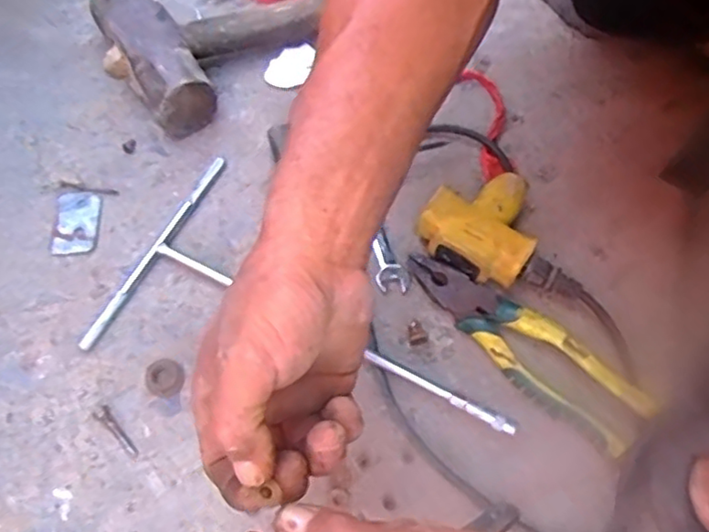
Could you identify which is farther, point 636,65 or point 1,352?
point 636,65

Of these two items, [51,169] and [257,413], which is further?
[51,169]

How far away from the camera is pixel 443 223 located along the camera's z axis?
0.47 meters

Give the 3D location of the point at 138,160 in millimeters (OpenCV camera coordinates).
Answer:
(-177, -87, 526)

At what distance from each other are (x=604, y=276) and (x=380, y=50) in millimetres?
281

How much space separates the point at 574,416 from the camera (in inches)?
17.18

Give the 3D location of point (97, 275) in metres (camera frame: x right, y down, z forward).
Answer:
(-0.192, 0.007, 0.478)

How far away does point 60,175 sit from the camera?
51.9cm

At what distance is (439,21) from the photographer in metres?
0.33

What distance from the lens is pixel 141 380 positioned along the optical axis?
444mm

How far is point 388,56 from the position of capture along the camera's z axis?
1.060ft

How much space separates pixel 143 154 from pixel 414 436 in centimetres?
31.3

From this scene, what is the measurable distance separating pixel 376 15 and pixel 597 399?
0.960ft

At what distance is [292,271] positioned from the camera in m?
0.29

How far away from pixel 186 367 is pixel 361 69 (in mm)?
247

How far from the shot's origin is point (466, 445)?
1.428 ft

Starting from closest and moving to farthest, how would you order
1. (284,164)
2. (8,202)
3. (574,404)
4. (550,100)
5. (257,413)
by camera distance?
(257,413) → (284,164) → (574,404) → (8,202) → (550,100)

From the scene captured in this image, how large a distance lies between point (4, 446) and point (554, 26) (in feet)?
1.91

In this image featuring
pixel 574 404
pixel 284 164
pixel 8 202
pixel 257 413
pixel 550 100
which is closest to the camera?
pixel 257 413

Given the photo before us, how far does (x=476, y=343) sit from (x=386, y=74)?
0.735 feet

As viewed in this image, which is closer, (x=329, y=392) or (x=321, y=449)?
(x=321, y=449)

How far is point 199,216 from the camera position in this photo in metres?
0.50

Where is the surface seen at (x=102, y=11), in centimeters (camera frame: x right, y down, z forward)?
(-20.8, -21.0, 52.9)
